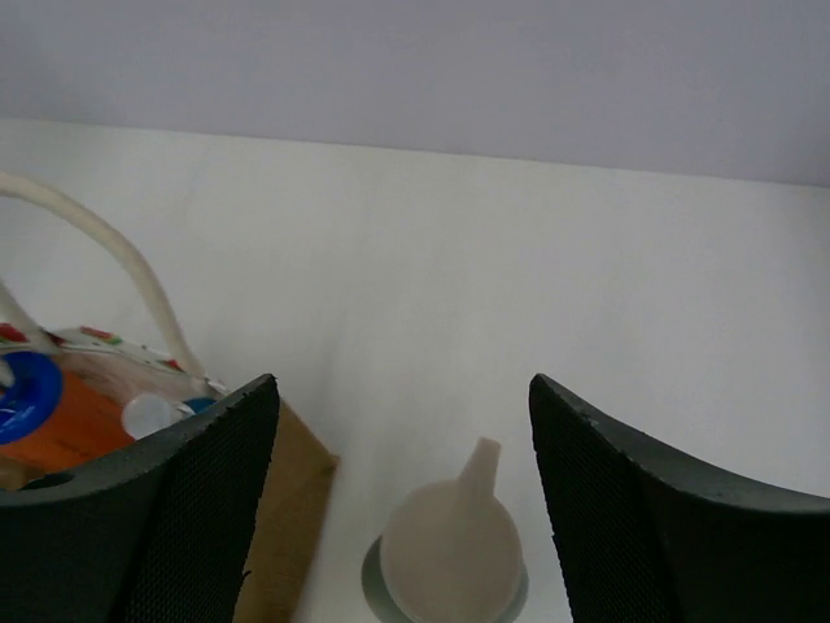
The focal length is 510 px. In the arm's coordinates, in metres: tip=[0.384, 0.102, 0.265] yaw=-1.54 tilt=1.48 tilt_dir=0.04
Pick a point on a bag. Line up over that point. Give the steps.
Bag: at (125, 369)
Where the gripper would land: (416, 548)
Offset right in the picture ≈ -0.183 m
Offset up in the picture ≈ 0.086 m
Picture right, in the arm's axes = (cos(yaw), sin(yaw)) = (cos(-1.54), sin(-1.54)) = (0.031, -1.000)
Picture up, in the arm's axes = (-sin(yaw), cos(yaw)) = (1.000, 0.031)
Move = offset right · picture right + offset up · picture up = -0.183 · (0.031, -1.000) + 0.086 · (1.000, 0.031) = (0.080, 0.186) m
Target = tip + move = (0.384, 0.102) + (0.080, 0.186) = (0.464, 0.288) m
Length of the move = √(0.080² + 0.186²) = 0.202 m
Lined up before moving (within 0.02 m)? 0.202 ≥ 0.02, so no
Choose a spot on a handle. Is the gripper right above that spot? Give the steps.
Handle: at (16, 187)
Where the gripper would land: (416, 548)
Offset right in the picture ≈ -0.159 m
Offset up in the picture ≈ 0.091 m
Picture right, in the arm's axes = (cos(yaw), sin(yaw)) = (cos(-1.54), sin(-1.54)) = (0.031, -1.000)
Picture up, in the arm's axes = (-sin(yaw), cos(yaw)) = (1.000, 0.031)
Move = offset right · picture right + offset up · picture up = -0.159 · (0.031, -1.000) + 0.091 · (1.000, 0.031) = (0.086, 0.162) m
Target = tip + move = (0.384, 0.102) + (0.086, 0.162) = (0.470, 0.264) m
Length of the move = √(0.086² + 0.162²) = 0.183 m
Lined up (within 0.02 m)? 0.183 ≥ 0.02, so no
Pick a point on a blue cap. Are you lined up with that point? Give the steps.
Blue cap: at (30, 401)
Where the gripper would land: (416, 548)
Offset right in the picture ≈ -0.212 m
Offset up in the picture ≈ 0.051 m
Picture right, in the arm's axes = (cos(yaw), sin(yaw)) = (cos(-1.54), sin(-1.54)) = (0.031, -1.000)
Picture up, in the arm's axes = (-sin(yaw), cos(yaw)) = (1.000, 0.031)
Move = offset right · picture right + offset up · picture up = -0.212 · (0.031, -1.000) + 0.051 · (1.000, 0.031) = (0.044, 0.214) m
Target = tip + move = (0.384, 0.102) + (0.044, 0.214) = (0.428, 0.316) m
Length of the move = √(0.044² + 0.214²) = 0.218 m
Lined up (within 0.02 m)? 0.218 ≥ 0.02, so no
